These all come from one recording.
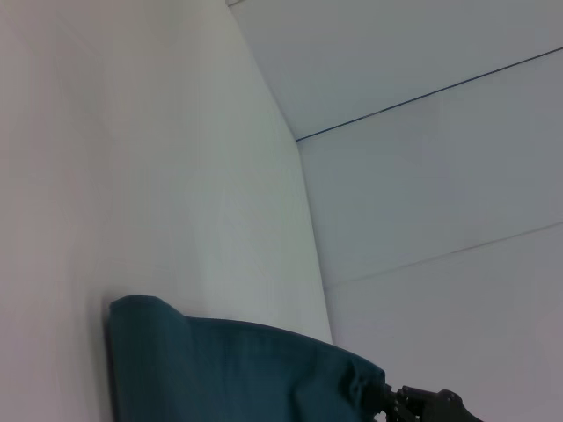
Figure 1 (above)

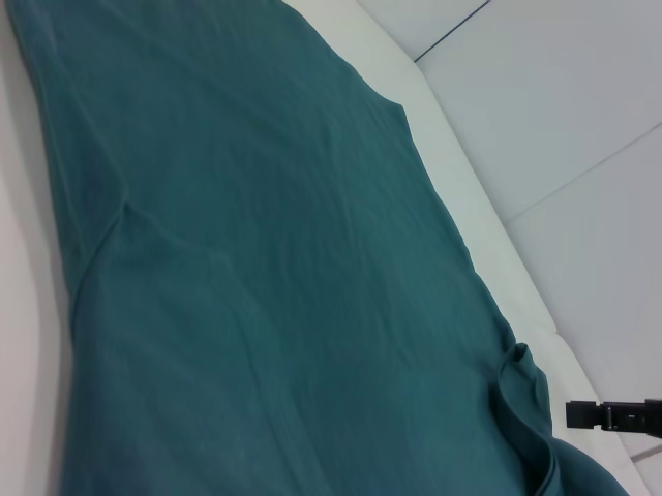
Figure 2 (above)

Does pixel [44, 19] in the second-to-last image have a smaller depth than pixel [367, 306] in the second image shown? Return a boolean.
true
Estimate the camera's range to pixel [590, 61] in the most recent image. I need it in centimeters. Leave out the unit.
94.6
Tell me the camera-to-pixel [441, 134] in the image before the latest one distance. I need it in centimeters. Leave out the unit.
108.1
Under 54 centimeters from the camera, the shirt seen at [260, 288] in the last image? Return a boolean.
true
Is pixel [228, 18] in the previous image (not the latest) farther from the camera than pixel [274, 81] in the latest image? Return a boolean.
true
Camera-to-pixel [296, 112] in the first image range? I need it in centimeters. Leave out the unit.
114.5
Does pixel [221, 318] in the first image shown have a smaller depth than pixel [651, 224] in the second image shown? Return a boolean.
true
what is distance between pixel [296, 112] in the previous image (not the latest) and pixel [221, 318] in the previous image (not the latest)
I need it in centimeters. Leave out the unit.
73.6
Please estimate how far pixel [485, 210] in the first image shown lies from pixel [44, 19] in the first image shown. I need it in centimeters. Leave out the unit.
81.7
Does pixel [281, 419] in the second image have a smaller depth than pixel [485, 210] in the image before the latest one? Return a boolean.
true
